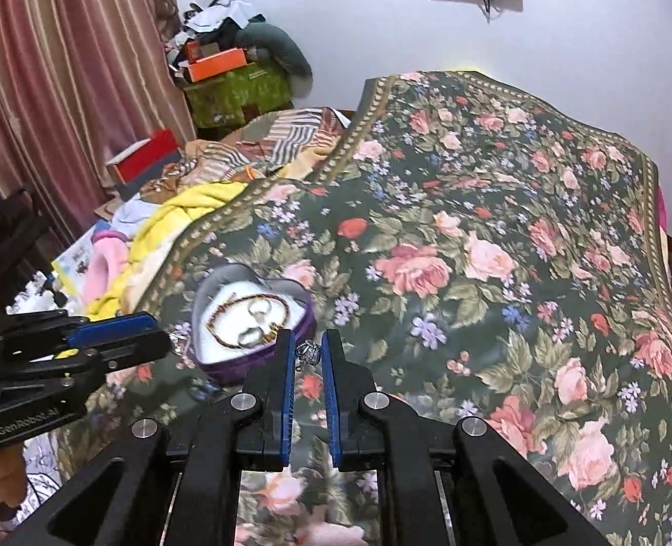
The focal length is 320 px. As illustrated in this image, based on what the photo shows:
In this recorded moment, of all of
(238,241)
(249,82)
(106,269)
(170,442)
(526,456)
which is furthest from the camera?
(249,82)

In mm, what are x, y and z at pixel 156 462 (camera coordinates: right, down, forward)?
(-40, 44, 54)

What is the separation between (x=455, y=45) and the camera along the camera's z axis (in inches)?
41.48

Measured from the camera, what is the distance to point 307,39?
53.09 inches

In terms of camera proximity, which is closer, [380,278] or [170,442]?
[170,442]

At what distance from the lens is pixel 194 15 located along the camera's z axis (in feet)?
3.777

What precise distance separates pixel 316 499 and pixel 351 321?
0.466 ft

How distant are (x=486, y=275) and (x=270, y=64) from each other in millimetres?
1654

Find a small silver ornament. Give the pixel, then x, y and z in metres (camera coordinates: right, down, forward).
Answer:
(309, 352), at (-0.021, 0.064, 0.247)

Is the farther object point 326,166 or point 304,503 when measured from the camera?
point 326,166

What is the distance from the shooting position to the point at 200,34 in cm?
114.6

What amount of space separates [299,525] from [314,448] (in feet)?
0.187

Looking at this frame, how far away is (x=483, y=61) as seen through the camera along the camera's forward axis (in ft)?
3.423

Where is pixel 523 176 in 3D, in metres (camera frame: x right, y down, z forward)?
(0.322, -0.158, 0.453)

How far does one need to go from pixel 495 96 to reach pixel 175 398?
2.687 feet

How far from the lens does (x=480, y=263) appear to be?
266 mm

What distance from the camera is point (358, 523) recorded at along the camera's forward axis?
6.08 inches

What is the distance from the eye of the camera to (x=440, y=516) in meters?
0.045
